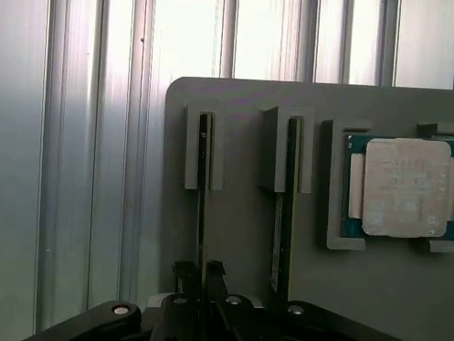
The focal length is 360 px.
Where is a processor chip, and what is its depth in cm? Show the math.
Location: (406, 204)
Edge pixels: (405, 237), (407, 139)
Apparent size = √((407 − 405)² + (237 − 139)²) = 98 px
Real size ≈ 4.3 cm
Depth = focal length × real size / apparent size = 360 × 4.3 / 98 = 15.8 cm
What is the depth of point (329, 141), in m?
0.16
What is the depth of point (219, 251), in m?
0.17
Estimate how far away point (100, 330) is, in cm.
9.1
